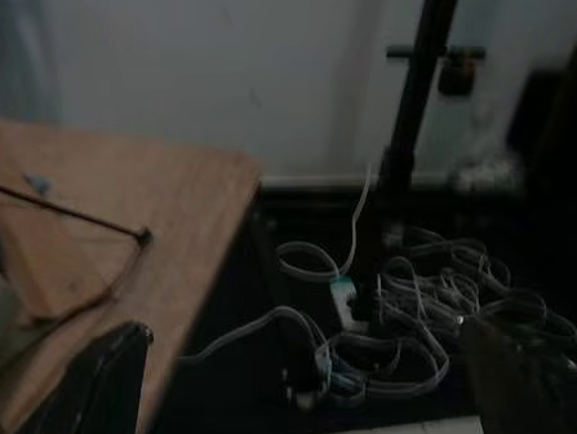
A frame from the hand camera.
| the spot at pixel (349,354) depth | 1155 millimetres |
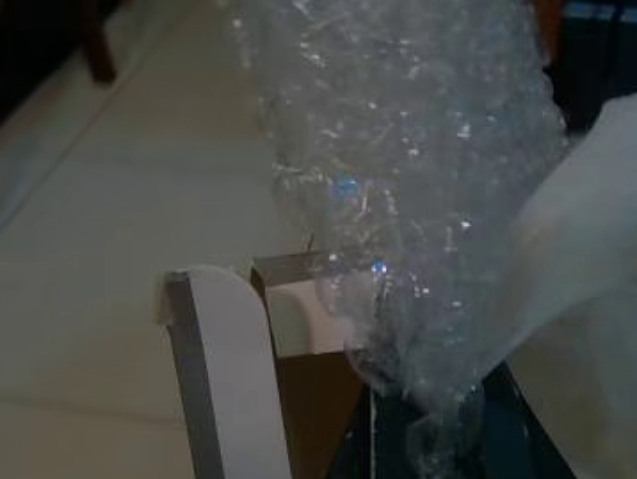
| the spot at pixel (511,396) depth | 76 millimetres |
